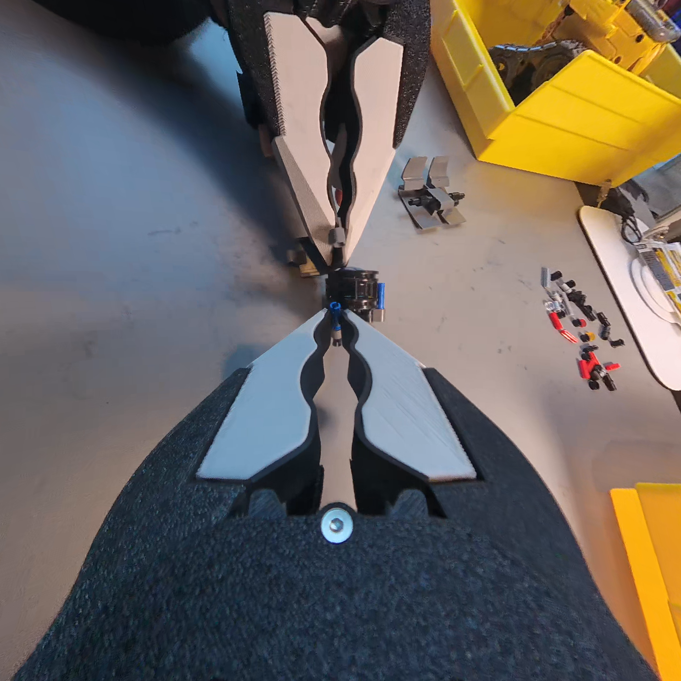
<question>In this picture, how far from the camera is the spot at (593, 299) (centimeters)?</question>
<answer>I'd estimate 29.3 centimeters.</answer>
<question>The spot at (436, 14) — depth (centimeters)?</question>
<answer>30.4 centimeters, roughly.</answer>
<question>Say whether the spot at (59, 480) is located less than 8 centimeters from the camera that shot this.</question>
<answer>No</answer>
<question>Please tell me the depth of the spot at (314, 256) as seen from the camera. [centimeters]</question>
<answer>Depth: 16.3 centimeters.</answer>
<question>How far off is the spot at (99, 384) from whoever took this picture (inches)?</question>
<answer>It's 4.9 inches away.</answer>
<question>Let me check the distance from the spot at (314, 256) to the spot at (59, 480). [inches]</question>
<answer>approx 5.8 inches</answer>
